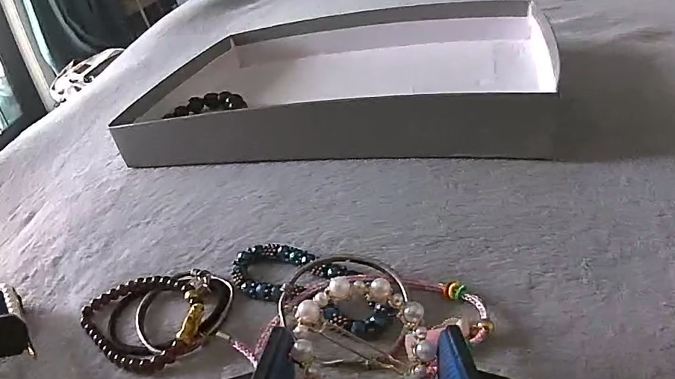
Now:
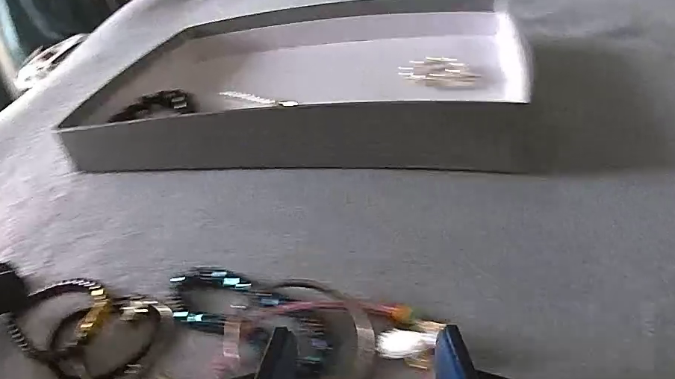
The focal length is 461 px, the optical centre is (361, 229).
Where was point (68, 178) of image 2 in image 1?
[121, 173]
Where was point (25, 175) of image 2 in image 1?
[77, 171]
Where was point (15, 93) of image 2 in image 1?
[51, 104]
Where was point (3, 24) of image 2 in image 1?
[36, 37]
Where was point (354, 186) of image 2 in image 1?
[402, 174]
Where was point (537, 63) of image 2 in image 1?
[567, 64]
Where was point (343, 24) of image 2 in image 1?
[382, 31]
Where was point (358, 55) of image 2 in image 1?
[398, 59]
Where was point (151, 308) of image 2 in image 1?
[215, 283]
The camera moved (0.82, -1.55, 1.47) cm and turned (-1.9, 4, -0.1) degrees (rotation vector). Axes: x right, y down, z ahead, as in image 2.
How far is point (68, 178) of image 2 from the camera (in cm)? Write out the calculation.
In image 1: (121, 173)
Lens distortion: too large to triangulate
Estimated depth ≈ 27.6 cm
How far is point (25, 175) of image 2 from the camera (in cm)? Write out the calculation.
In image 1: (77, 171)
Lens distortion: too large to triangulate
Estimated depth ≈ 29.6 cm
